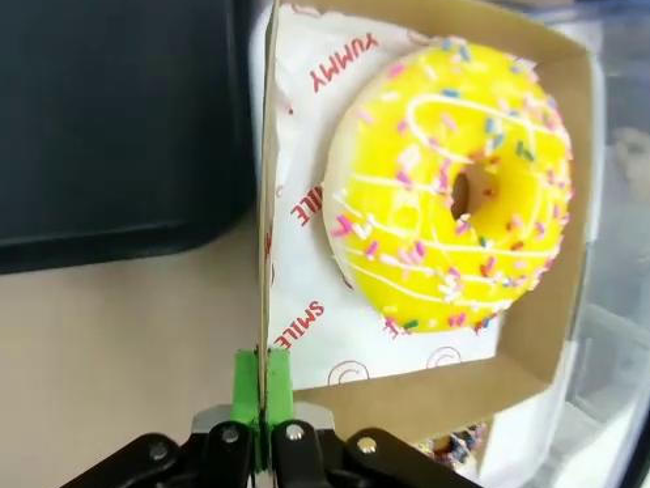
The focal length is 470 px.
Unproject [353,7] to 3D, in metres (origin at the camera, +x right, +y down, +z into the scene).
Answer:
(0.009, -0.071, 0.130)

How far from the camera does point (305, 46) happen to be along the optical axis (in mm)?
133

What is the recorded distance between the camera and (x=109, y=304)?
10.11 inches

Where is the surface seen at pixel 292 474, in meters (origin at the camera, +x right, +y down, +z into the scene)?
(-0.006, 0.044, 0.083)

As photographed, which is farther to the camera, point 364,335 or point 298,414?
point 364,335

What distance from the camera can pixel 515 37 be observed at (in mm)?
145

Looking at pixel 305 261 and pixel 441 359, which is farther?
pixel 441 359

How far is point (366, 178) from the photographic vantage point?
0.120m

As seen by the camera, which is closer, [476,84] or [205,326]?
[476,84]

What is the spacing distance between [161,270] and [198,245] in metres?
0.028

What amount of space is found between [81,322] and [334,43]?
21.7 cm

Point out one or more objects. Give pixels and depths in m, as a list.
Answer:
- cardboard holder (548,301): 0.173 m

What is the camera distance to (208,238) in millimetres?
262

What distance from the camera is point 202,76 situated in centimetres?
24.4

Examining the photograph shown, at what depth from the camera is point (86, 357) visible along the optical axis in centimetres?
25.9

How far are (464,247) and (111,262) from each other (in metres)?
0.195

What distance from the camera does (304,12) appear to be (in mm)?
130

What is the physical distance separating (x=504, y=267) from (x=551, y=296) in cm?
4.9
